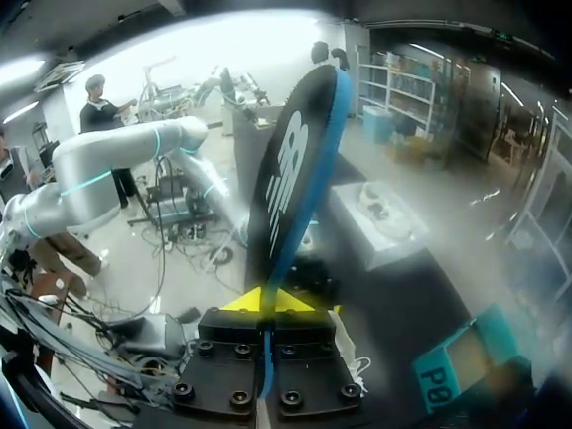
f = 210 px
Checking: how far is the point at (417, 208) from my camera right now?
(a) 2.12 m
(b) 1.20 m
(a) 2.12 m
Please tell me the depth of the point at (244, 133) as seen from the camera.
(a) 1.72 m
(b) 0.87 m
(a) 1.72 m
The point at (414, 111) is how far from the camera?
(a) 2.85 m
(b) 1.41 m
(a) 2.85 m
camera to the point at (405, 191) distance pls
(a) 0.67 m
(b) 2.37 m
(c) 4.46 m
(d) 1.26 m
(b) 2.37 m
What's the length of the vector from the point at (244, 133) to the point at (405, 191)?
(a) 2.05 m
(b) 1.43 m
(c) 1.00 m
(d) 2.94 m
(a) 2.05 m
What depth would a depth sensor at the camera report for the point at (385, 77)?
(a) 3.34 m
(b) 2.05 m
(a) 3.34 m
